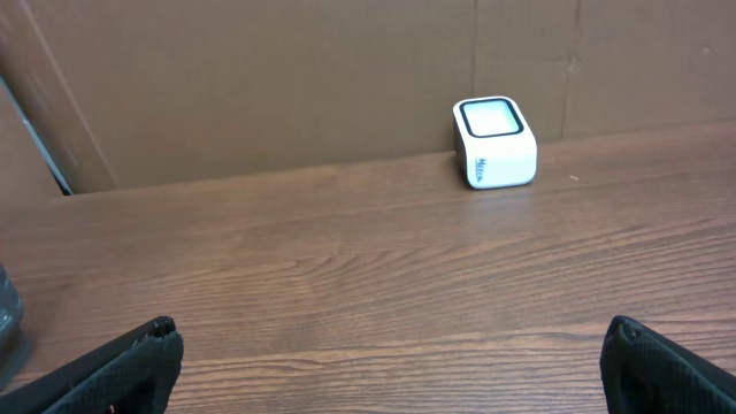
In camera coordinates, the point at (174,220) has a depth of 0.523 metres.
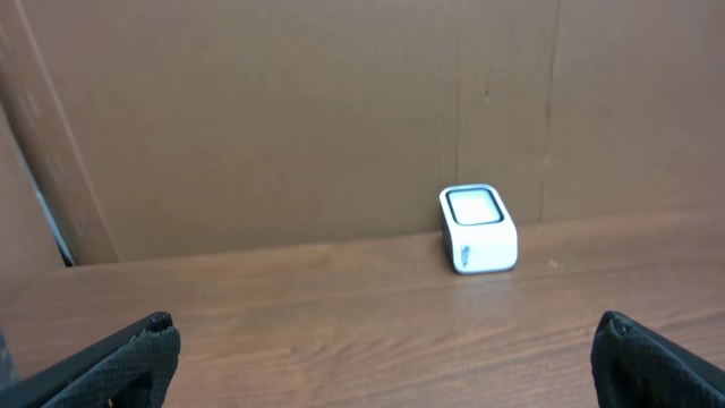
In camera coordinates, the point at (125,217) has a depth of 0.670 metres.
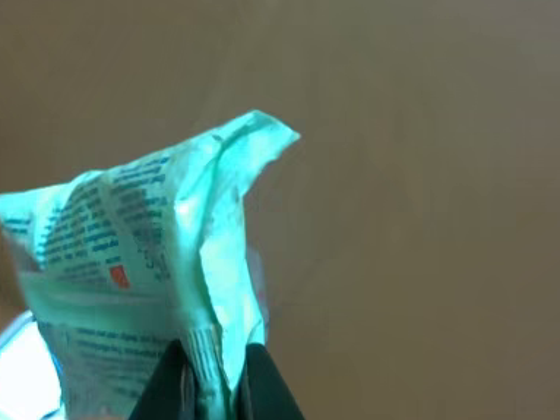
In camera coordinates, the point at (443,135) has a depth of 0.313 metres.
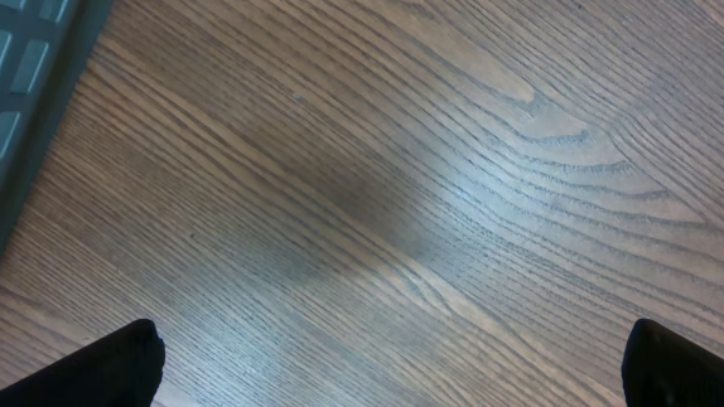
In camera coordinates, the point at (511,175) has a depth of 0.241 metres.
